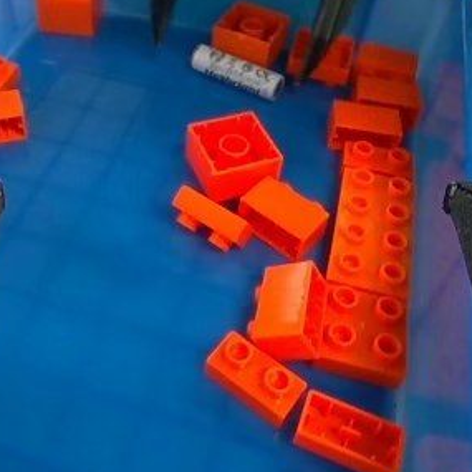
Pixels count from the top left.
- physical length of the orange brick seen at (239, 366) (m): 0.031
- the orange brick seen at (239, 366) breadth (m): 0.016
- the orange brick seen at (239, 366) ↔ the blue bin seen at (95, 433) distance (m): 0.051
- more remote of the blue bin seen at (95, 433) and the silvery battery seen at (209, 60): silvery battery
